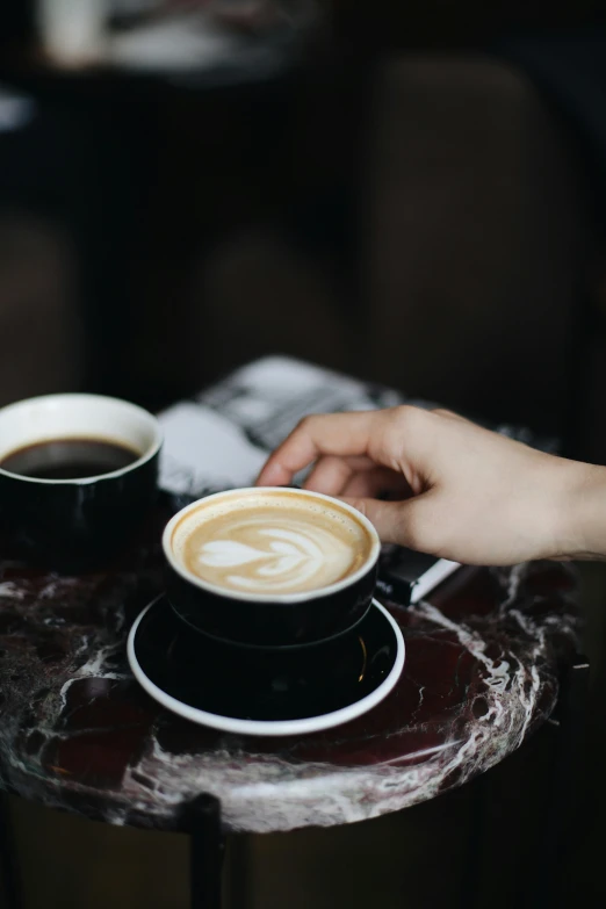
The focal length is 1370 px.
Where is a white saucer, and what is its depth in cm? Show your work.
Position in the image: (265, 677)
Edges: (132, 670), (397, 679)
Size in pixels = √((397 − 132)² + (679 − 670)²) = 265 px
Physical size ≈ 13.4 cm
Depth = focal length × physical size / size in pixels = 1370 × 13.4 / 265 = 69.3 cm
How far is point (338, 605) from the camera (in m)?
0.675
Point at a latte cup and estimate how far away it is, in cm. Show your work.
Position in the image: (269, 565)
Edges: (167, 563), (376, 570)
Size in pixels = √((376 − 167)² + (570 − 563)²) = 209 px
Physical size ≈ 10.8 cm
Depth = focal length × physical size / size in pixels = 1370 × 10.8 / 209 = 70.8 cm
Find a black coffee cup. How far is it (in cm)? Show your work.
Position in the image: (269, 606)
Edges: (167, 578), (372, 597)
Size in pixels = √((372 − 167)² + (597 − 578)²) = 206 px
Physical size ≈ 10.0 cm
Depth = focal length × physical size / size in pixels = 1370 × 10.0 / 206 = 66.5 cm
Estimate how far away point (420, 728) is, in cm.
70.8
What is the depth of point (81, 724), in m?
0.707
